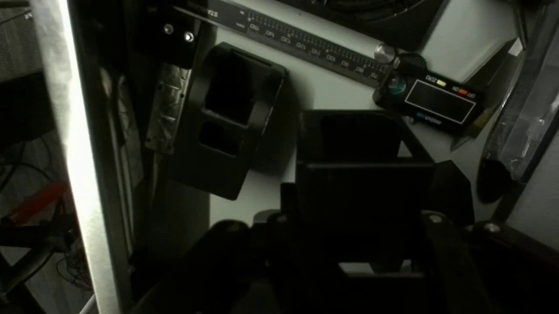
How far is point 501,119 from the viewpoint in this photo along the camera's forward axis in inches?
7.94

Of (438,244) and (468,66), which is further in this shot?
(468,66)

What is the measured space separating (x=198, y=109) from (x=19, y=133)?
0.377 m

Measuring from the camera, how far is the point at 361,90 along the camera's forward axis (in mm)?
211

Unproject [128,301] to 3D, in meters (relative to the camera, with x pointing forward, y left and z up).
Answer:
(0.232, 0.110, -0.103)

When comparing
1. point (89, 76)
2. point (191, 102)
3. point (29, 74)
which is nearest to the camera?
point (89, 76)

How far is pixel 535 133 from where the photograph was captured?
0.184 metres

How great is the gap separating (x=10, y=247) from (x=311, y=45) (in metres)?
0.378

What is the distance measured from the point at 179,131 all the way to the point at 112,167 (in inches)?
1.75

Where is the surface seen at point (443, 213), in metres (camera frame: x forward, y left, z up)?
(0.212, -0.107, -0.036)

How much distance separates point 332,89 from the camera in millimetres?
212

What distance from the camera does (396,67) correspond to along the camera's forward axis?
0.192 metres

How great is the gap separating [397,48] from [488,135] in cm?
8.9

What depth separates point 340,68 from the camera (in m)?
0.202

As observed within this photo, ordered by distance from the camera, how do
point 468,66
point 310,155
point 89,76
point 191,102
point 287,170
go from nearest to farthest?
1. point 310,155
2. point 89,76
3. point 191,102
4. point 468,66
5. point 287,170

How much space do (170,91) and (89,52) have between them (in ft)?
0.194

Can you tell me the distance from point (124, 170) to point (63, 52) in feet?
0.259

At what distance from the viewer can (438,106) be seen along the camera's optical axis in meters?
0.199

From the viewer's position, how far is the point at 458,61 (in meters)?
0.197

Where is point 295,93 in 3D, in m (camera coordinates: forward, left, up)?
(0.215, -0.010, 0.044)

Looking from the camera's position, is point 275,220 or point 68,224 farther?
point 68,224

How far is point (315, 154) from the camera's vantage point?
4.83 inches

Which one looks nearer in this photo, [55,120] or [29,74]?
[55,120]
